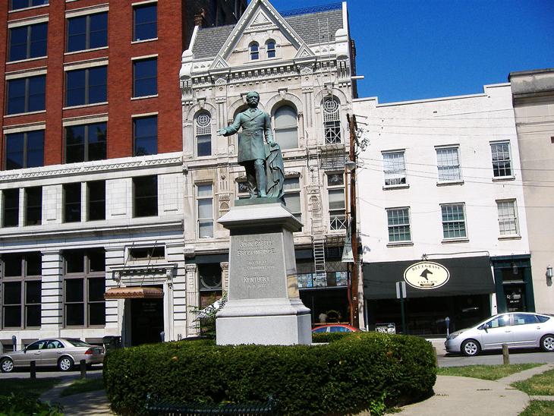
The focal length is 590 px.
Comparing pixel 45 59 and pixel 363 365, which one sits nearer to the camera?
pixel 363 365

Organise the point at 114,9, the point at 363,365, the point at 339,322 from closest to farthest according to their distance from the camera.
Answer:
the point at 363,365
the point at 339,322
the point at 114,9

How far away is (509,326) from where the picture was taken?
74.3 ft

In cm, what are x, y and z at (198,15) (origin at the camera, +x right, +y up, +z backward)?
(-471, 1153, -3534)

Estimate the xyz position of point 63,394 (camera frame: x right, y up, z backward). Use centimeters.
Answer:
(-533, -465, -1472)

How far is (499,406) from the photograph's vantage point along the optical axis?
9953mm

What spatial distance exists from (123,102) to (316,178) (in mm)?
12059

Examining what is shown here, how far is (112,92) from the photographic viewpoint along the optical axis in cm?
3344

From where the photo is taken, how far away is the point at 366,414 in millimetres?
9602

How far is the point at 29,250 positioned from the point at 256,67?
53.8 feet

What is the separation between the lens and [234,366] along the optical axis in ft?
31.0

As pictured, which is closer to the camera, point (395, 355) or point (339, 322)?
point (395, 355)

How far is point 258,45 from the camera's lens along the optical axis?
32000mm

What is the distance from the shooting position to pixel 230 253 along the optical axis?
491 inches

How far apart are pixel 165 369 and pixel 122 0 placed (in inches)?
1157

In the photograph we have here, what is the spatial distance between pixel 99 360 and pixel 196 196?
994 cm

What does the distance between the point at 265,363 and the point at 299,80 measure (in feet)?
76.6

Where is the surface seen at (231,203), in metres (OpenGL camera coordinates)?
(-2.38, 0.22, -30.53)

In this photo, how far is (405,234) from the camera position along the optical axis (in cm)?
2950

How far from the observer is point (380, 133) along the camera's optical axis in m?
30.5

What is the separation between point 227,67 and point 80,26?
10257 mm

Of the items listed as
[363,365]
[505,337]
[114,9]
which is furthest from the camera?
[114,9]

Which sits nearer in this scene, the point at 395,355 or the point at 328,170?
the point at 395,355
